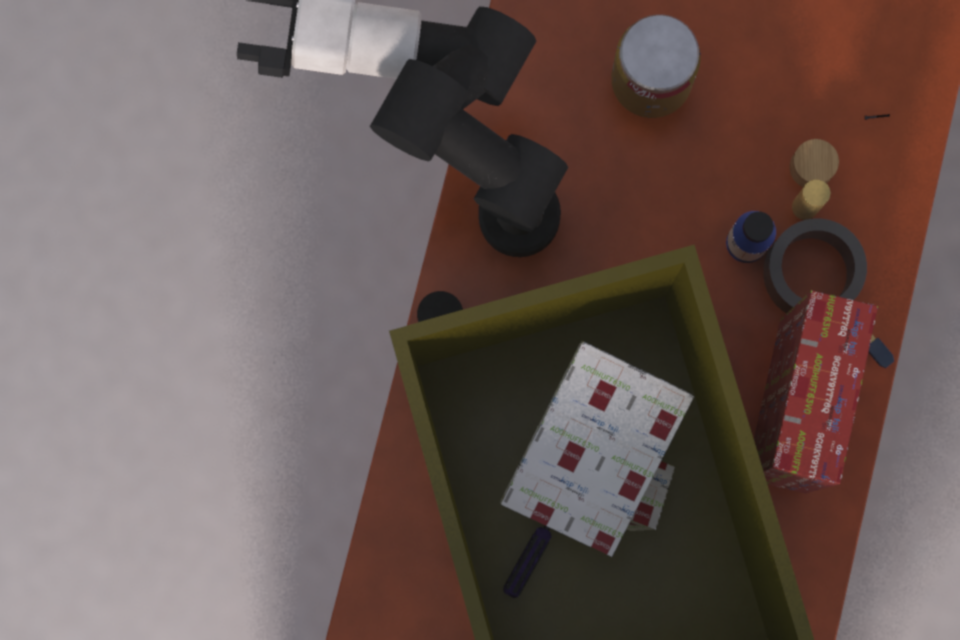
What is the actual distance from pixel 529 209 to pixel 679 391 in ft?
0.76

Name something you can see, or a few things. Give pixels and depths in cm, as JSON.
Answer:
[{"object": "book", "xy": [596, 448], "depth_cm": 185.1}, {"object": "screwdriver", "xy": [527, 562], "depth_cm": 194.7}]

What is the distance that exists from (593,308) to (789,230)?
0.22m

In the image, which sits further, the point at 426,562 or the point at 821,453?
the point at 426,562

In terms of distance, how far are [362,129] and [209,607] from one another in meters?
0.70

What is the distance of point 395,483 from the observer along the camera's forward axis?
77.96 inches

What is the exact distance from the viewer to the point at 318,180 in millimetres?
2673

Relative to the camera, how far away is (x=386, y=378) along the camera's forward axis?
8.640 feet

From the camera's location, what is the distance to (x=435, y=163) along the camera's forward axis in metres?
2.67

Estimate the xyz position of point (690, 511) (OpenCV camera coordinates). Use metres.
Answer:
(0.219, 0.199, 1.970)

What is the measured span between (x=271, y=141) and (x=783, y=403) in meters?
1.10

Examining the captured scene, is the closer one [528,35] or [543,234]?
[528,35]

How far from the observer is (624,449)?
1.85 metres

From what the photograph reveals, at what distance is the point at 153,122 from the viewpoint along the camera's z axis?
105.78 inches

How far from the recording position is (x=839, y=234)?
1962mm

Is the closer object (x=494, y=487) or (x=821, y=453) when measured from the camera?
(x=821, y=453)

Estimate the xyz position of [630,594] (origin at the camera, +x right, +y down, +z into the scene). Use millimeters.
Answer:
(156, 284, 1959)

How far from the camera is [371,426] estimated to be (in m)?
2.62
